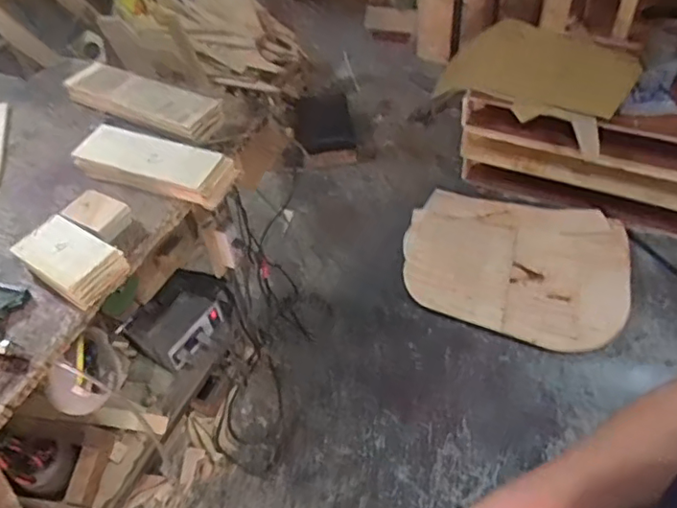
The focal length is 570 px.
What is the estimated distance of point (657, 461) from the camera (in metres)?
0.43

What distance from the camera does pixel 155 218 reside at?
1064 mm

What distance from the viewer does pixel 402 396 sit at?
153.4 cm

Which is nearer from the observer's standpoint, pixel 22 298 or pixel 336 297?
pixel 22 298

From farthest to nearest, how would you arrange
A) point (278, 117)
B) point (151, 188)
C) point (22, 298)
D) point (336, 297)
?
point (278, 117)
point (336, 297)
point (151, 188)
point (22, 298)

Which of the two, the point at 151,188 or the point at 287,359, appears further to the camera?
the point at 287,359

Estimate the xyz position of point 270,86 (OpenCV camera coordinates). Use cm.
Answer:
(-25.3, -62.5, 214.3)

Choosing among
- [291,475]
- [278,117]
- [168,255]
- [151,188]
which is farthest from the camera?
[278,117]

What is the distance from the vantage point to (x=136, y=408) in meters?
1.35

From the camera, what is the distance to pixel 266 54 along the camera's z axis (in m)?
2.24

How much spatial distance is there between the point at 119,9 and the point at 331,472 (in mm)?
2151

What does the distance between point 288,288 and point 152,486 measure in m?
0.68

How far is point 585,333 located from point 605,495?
1.19m

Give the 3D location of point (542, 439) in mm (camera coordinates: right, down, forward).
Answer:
(499, 454, 1404)

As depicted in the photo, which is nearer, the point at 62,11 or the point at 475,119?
the point at 475,119

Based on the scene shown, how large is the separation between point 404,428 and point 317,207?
33.93 inches

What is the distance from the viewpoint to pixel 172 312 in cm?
143.5

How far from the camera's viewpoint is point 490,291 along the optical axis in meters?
1.63

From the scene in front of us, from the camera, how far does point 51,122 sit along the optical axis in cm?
125.3

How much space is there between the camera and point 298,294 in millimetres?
1814

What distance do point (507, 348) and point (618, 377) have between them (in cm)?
27.4

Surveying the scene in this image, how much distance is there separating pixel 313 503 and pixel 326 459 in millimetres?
111

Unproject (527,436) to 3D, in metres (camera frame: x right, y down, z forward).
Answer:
(0.467, 0.451, 1.415)
